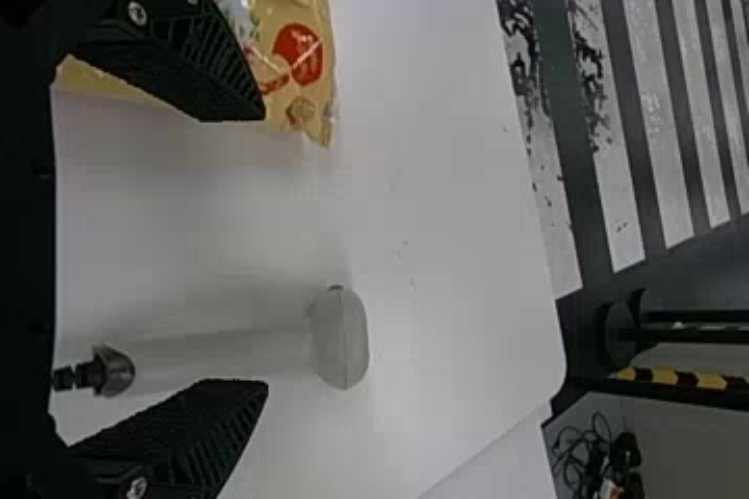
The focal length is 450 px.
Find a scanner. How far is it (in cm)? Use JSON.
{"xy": [340, 337], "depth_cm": 27.5}
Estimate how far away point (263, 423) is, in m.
0.308
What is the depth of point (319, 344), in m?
0.278
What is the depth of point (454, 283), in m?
0.445
